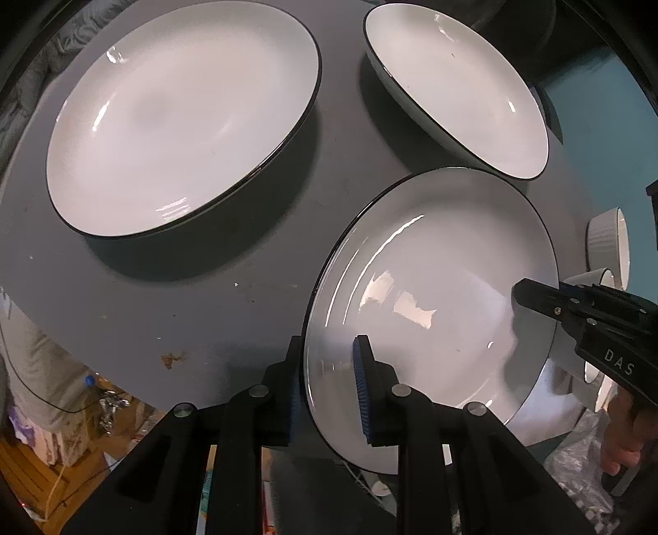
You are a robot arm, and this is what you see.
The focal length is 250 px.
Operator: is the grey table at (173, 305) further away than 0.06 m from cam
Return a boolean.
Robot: True
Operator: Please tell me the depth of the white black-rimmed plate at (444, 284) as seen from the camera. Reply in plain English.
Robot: Estimated at 0.121 m.
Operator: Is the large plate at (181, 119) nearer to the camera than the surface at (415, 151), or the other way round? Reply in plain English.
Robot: The nearer one is the large plate at (181, 119).
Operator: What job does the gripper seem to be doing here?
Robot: It seems to be picking up or moving a dish on the table.
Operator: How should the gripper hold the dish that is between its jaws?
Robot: Gently but firmly by the rim
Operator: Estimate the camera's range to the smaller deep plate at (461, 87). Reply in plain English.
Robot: Depth: 0.117 m.
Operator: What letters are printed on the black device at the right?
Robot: DAS
